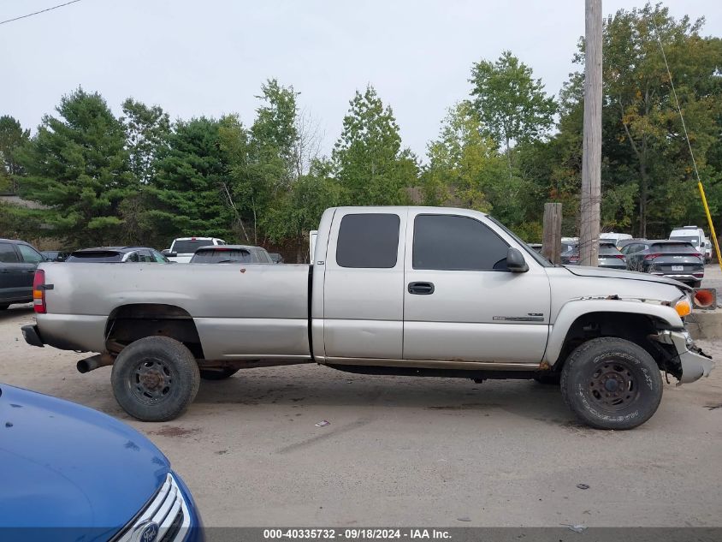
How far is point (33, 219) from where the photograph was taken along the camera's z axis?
129 ft

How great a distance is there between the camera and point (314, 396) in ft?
21.5

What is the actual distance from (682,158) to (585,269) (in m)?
36.6

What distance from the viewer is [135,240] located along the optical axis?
4014cm

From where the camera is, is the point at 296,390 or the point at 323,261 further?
the point at 296,390

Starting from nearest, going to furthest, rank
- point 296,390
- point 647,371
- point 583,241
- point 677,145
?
1. point 647,371
2. point 296,390
3. point 583,241
4. point 677,145

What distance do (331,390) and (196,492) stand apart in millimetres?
2893

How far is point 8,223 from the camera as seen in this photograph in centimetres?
4042

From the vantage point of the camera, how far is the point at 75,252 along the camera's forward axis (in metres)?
10.5

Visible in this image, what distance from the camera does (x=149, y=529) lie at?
6.78 feet

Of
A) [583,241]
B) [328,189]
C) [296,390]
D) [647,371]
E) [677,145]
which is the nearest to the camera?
[647,371]

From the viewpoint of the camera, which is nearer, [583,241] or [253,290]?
[253,290]

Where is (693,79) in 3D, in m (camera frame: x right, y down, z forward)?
(21.29, -12.28, 36.86)

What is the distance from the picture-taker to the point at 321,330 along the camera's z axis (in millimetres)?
5395

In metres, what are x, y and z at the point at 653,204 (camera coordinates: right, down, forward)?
(19.79, -4.51, 38.86)

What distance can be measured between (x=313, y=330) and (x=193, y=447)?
4.75 ft

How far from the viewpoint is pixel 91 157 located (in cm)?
3851

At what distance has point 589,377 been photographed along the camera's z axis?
203 inches

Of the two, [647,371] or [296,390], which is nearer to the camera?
[647,371]

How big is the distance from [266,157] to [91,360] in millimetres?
28408

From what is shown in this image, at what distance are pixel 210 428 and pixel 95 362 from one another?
1413 millimetres

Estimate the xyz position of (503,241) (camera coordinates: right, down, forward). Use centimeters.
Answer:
(135, -28, 546)

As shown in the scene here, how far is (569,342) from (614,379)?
0.55 meters
